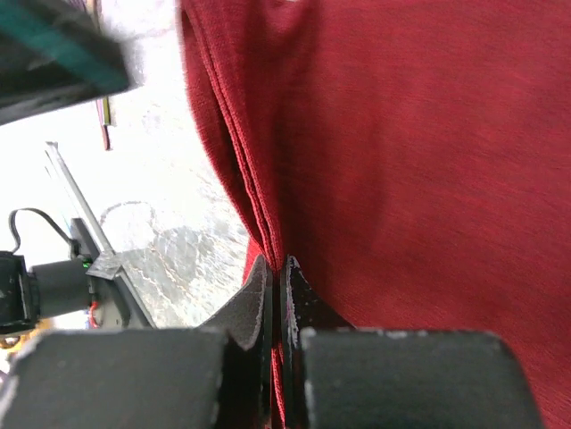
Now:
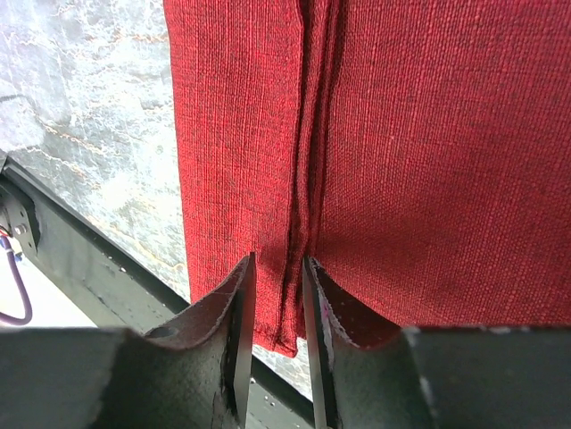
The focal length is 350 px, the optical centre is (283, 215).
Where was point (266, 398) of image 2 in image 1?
out of view
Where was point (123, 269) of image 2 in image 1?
hidden
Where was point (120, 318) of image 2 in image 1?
out of view
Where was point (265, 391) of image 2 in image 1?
out of view
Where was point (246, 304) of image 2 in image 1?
on the gripper
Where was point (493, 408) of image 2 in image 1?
on the gripper
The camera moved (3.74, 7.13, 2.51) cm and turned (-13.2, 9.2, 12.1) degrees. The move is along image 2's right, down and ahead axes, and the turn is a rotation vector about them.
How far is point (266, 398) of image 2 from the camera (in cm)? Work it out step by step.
In image 1: out of view, so can't triangulate
Depth by eye ≈ 23.0 cm
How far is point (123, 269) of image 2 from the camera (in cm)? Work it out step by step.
In image 1: hidden, so can't triangulate
Depth by eye ≈ 27.6 cm
